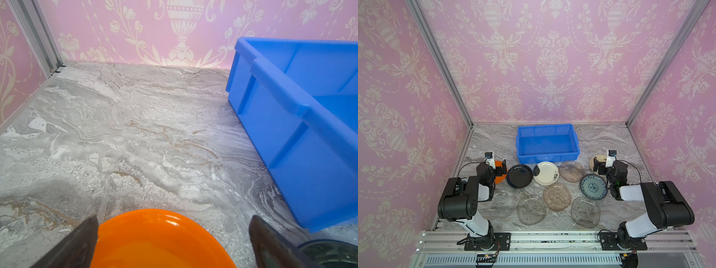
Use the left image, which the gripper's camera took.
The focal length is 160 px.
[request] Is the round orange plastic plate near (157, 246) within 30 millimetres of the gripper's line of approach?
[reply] No
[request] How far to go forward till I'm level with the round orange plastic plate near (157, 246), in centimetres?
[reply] 1.5
